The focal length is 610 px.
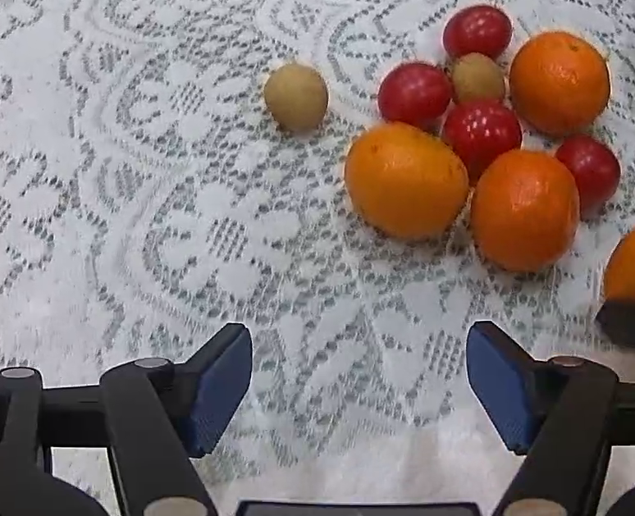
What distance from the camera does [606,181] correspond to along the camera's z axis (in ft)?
0.730

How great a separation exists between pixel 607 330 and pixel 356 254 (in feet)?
0.317

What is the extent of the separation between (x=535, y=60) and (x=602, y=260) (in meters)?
0.089

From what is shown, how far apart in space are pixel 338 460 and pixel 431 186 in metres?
0.097

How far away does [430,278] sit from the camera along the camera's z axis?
0.737ft

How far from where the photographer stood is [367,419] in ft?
0.657

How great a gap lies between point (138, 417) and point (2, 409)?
0.025 metres

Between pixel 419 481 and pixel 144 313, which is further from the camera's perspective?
pixel 144 313

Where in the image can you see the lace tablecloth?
(43, 102)

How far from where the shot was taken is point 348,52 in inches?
10.80

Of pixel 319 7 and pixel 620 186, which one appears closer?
pixel 620 186

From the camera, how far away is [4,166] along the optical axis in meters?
0.235

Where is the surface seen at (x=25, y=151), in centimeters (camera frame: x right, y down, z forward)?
(-12.6, -4.3, 23.9)

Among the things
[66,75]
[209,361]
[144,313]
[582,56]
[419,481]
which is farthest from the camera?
[66,75]

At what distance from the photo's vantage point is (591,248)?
23.4 cm

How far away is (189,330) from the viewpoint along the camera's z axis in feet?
0.688

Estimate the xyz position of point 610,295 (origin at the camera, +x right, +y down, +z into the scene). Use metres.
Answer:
(0.090, 0.013, 0.175)

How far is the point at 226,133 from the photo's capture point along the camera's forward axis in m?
0.250
